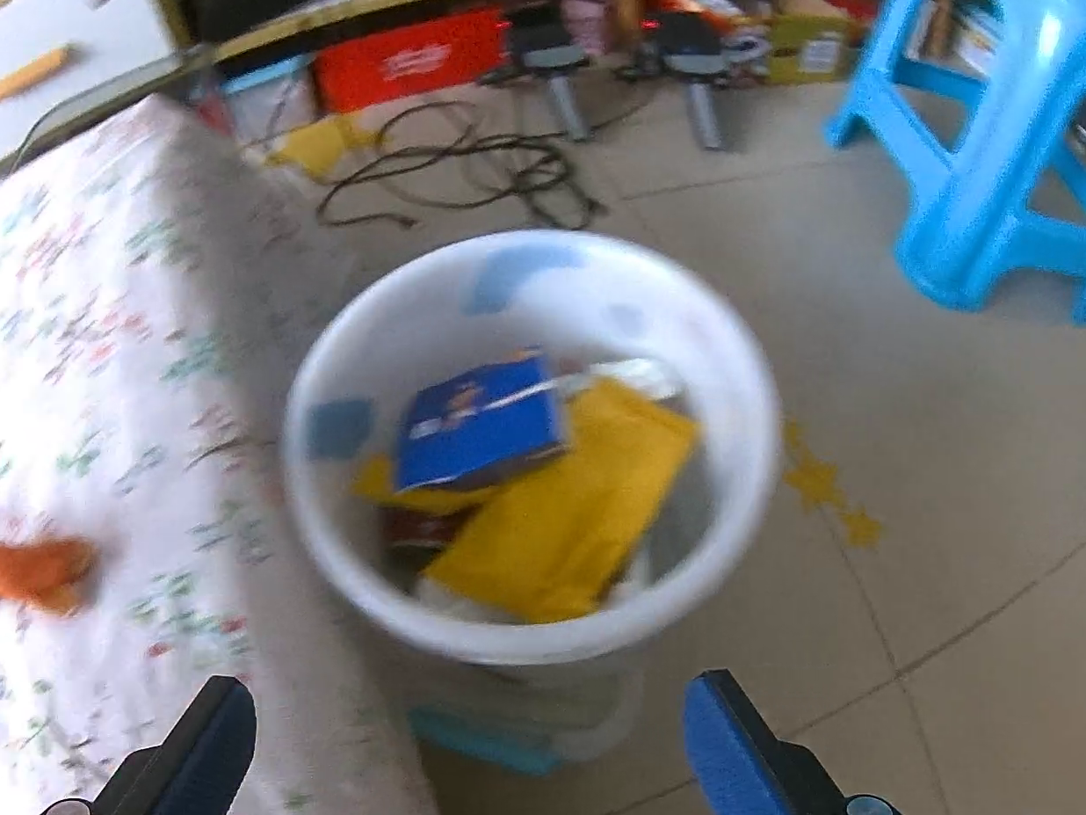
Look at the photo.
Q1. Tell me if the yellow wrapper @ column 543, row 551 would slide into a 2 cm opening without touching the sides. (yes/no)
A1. no

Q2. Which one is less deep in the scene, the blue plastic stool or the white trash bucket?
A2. the white trash bucket

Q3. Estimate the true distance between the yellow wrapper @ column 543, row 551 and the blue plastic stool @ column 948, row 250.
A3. about 64.7 cm

